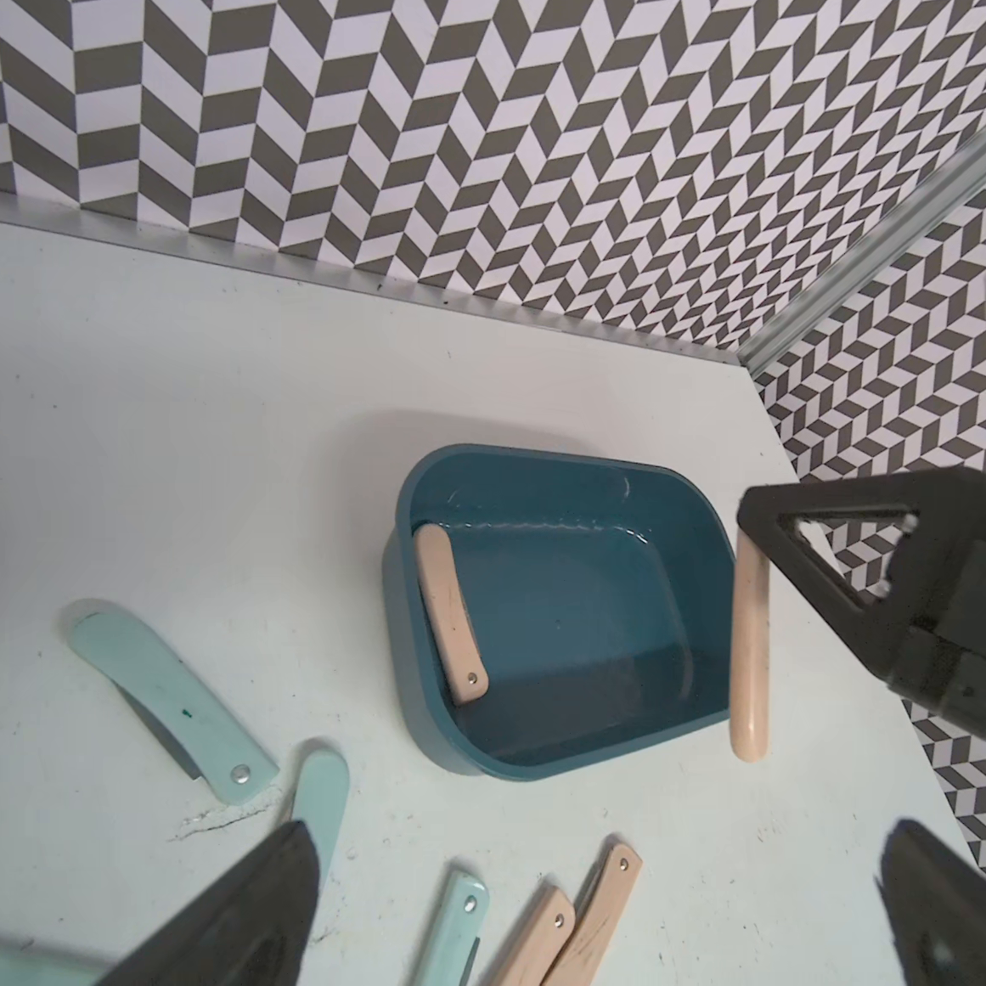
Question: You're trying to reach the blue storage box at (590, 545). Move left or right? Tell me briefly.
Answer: Compared with the jaws, the blue storage box at (590, 545) is off to the right.

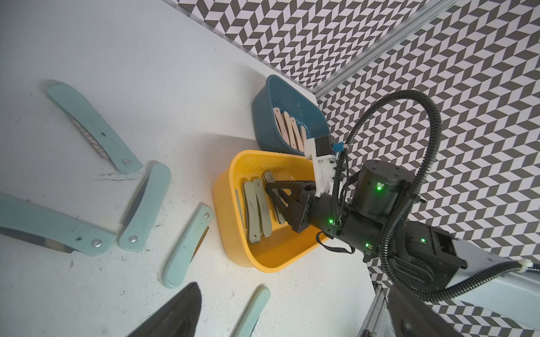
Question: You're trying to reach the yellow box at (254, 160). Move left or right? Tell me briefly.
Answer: Compared with the jaws, the yellow box at (254, 160) is off to the left.

